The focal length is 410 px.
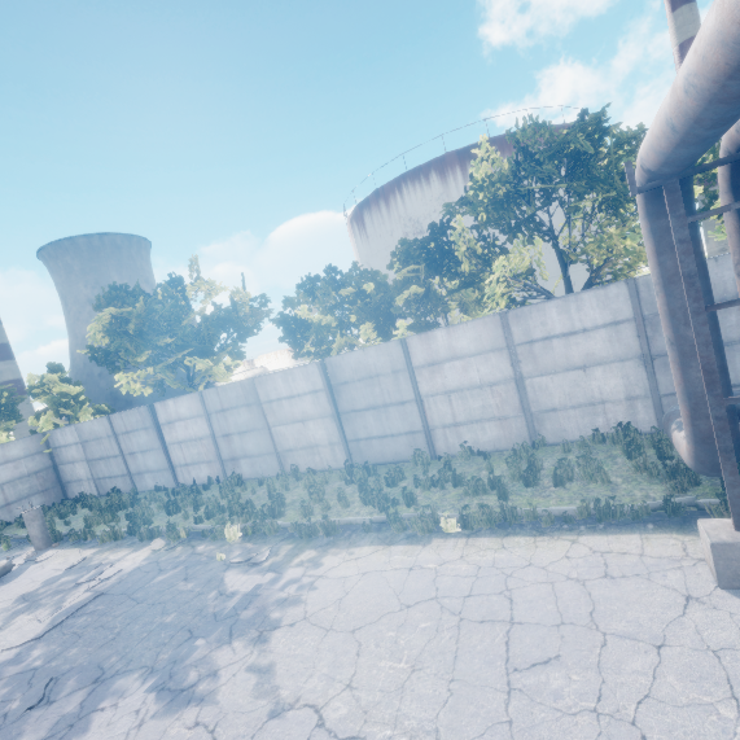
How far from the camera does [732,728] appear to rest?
135 inches

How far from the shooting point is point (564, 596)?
5440mm

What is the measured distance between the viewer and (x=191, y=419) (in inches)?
654

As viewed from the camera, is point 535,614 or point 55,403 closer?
point 535,614

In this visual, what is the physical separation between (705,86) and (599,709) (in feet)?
17.0

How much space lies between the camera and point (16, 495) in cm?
1994

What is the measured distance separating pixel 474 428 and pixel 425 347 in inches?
105

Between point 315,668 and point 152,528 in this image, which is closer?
point 315,668

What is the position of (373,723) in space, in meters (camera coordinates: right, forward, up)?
(0.05, 4.41, -3.77)

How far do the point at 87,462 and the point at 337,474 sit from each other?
1430 cm

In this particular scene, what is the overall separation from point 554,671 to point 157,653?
19.6ft

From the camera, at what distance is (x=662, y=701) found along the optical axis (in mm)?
3798

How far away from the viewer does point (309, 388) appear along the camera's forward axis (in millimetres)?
13639

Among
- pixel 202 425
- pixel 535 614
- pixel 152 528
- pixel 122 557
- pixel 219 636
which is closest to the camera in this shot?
pixel 535 614

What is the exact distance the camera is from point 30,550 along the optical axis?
1453 cm

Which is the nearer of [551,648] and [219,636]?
[551,648]

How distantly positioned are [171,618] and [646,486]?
903 cm

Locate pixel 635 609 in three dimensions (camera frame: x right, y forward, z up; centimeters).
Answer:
(319, 491, -288)

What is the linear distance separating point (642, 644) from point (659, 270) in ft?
14.4

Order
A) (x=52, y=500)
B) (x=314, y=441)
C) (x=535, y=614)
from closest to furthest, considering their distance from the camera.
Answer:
(x=535, y=614) < (x=314, y=441) < (x=52, y=500)

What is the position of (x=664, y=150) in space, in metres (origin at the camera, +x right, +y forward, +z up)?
(2.76, 3.84, 2.05)

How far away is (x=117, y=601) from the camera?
8855 millimetres

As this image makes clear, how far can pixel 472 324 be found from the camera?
11.2 metres
